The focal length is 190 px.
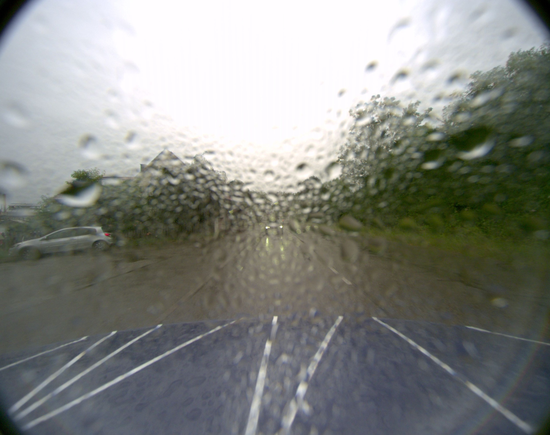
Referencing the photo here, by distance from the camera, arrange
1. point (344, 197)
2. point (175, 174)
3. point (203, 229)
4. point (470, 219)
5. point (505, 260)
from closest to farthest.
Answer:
point (505, 260)
point (470, 219)
point (175, 174)
point (203, 229)
point (344, 197)

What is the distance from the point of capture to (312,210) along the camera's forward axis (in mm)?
36116

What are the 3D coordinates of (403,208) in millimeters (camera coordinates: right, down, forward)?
(8614, -722, 13098)

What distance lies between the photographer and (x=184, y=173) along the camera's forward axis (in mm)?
15598

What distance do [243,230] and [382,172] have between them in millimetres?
16018

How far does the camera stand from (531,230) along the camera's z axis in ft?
20.9

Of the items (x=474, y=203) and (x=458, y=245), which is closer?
(x=458, y=245)

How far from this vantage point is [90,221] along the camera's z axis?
43.4 ft

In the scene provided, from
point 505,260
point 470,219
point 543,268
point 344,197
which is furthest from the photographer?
point 344,197

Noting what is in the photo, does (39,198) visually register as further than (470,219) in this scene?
Yes

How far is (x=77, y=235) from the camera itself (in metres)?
10.5

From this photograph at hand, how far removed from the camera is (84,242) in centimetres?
1058

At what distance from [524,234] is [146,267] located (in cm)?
1352

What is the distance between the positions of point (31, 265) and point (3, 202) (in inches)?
202

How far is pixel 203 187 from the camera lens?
49.9ft

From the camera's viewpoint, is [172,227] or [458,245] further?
[172,227]

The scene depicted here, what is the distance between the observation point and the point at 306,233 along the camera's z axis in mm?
18949

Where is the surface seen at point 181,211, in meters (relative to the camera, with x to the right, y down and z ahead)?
(-7.47, -0.66, 15.17)

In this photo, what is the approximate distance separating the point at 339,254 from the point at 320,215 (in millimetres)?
23312

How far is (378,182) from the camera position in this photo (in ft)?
44.8

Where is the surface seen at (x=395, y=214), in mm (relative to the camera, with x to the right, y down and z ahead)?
(8974, -414, 14492)

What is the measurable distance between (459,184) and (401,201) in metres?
3.21

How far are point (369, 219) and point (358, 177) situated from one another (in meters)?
4.30
